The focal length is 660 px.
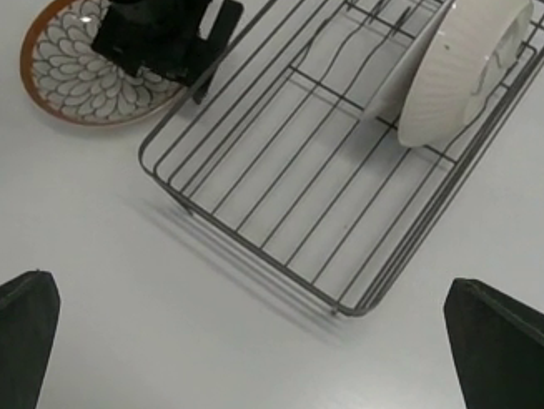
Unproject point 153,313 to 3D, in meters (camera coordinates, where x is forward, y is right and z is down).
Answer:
(0.631, -0.114, 0.105)

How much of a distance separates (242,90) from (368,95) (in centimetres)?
13.9

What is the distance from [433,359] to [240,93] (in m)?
0.343

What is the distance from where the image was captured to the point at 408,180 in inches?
26.42

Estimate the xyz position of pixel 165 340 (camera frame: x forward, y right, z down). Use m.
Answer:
(0.620, -0.101, 0.128)

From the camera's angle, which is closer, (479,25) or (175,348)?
(479,25)

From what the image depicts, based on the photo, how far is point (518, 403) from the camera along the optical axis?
11.0cm

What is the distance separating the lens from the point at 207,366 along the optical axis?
60.8cm

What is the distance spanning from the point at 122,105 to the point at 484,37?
0.387 m

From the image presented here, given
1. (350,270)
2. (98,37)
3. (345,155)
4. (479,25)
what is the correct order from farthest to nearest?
(345,155)
(350,270)
(98,37)
(479,25)

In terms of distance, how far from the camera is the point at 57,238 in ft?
2.188

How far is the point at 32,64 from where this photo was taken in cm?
72.5

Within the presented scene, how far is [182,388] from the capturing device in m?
0.601

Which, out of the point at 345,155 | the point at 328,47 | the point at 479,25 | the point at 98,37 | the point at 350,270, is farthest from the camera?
the point at 328,47

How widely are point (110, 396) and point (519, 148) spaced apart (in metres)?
0.476

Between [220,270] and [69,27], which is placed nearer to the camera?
[220,270]

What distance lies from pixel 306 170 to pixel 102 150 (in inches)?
8.76

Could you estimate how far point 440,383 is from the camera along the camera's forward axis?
592mm

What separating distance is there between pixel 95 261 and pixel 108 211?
0.055 m

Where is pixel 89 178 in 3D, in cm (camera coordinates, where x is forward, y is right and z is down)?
(69.2, -19.5, -2.7)

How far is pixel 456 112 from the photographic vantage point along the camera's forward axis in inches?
22.62

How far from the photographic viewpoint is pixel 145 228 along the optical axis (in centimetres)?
66.6
